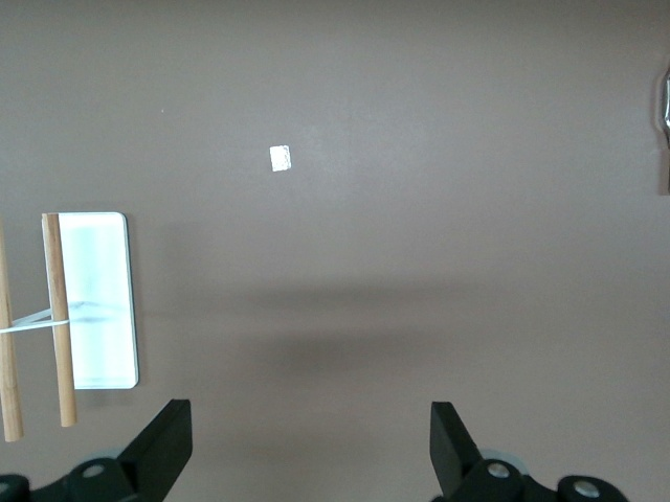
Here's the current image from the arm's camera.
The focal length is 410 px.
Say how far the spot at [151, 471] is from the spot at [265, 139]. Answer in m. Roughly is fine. The distance is about 0.46 m.
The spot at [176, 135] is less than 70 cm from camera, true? yes
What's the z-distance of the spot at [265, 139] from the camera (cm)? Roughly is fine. About 52 cm from the camera.
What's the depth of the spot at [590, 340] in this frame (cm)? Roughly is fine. 56 cm.
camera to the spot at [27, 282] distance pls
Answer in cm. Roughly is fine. 54 cm, roughly.
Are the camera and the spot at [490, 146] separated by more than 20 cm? yes
